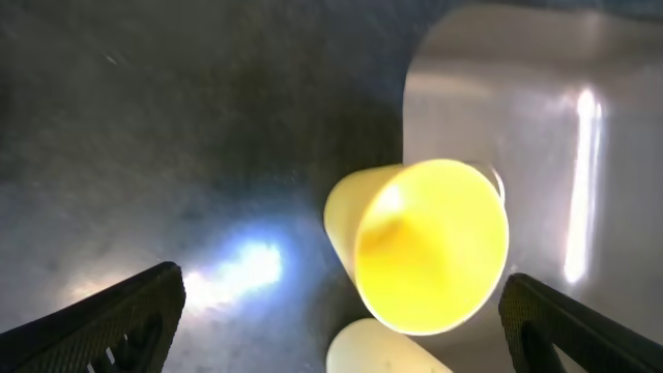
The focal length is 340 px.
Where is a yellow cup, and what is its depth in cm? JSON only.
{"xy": [418, 285], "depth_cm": 18.0}
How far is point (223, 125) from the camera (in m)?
0.19
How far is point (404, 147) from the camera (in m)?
0.23
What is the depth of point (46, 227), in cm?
16.9
